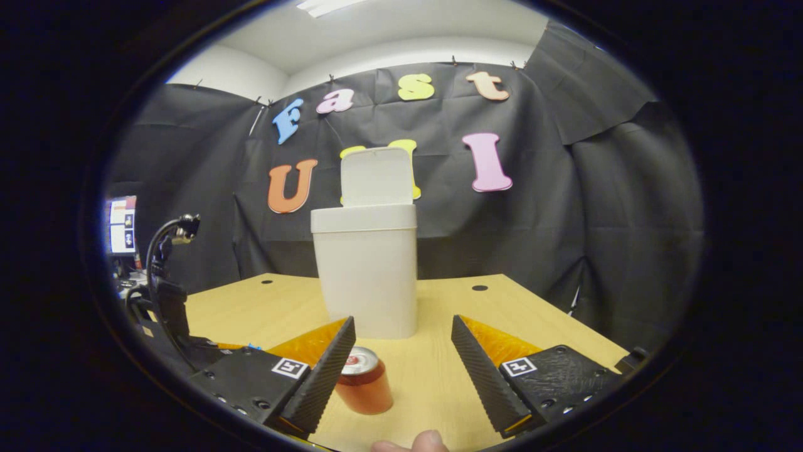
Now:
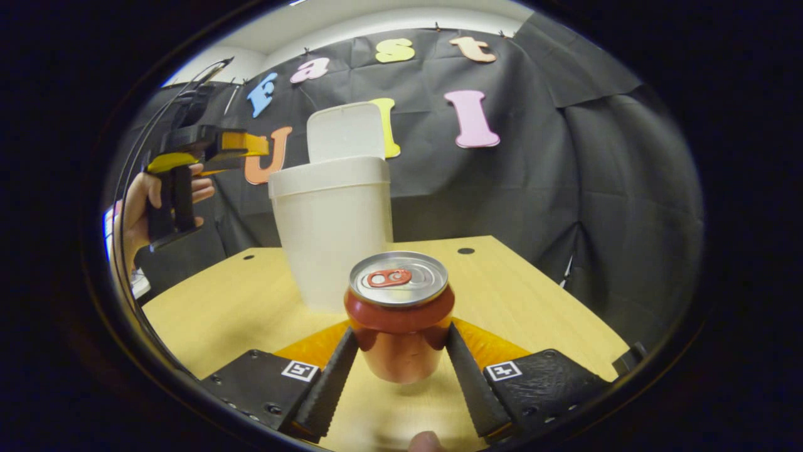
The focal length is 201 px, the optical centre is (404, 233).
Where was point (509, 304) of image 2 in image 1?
[519, 334]
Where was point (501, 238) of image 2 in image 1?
[512, 276]
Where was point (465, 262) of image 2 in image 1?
[479, 298]
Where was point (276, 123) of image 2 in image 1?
[301, 154]
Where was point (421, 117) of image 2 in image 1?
[440, 160]
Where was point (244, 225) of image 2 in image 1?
[262, 249]
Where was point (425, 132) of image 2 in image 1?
[444, 175]
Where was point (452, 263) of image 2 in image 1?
[467, 298]
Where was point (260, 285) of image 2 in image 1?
[281, 310]
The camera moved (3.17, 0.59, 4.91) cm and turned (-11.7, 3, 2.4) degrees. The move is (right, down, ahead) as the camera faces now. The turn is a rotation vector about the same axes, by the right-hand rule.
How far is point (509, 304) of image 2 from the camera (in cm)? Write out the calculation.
In image 1: (519, 334)
Lens distortion: too large to triangulate
Depth ~ 31.4 cm
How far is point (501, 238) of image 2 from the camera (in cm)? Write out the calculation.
In image 1: (512, 276)
Lens distortion: too large to triangulate
Depth ~ 73.9 cm
